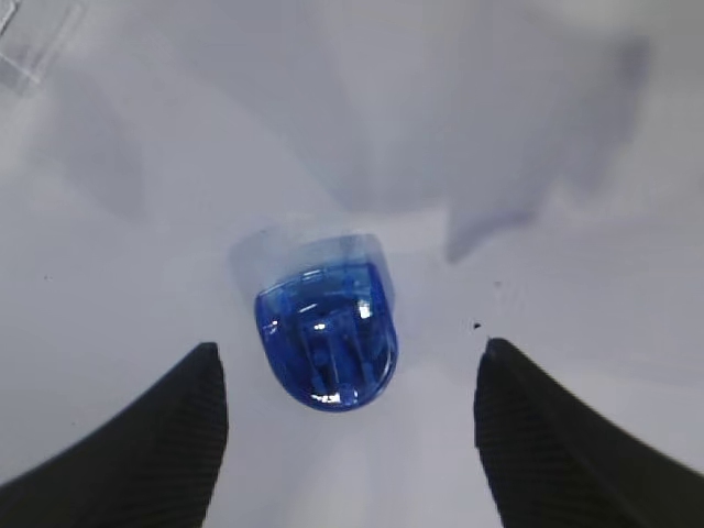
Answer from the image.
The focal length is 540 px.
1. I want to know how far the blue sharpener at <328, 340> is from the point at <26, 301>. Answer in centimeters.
8.8
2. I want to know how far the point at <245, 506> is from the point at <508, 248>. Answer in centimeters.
12.4
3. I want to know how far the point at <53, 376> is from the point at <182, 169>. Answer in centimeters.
7.7
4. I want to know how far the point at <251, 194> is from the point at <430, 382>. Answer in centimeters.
8.3
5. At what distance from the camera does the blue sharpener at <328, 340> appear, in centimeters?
15.0
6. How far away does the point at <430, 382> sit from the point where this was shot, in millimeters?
174
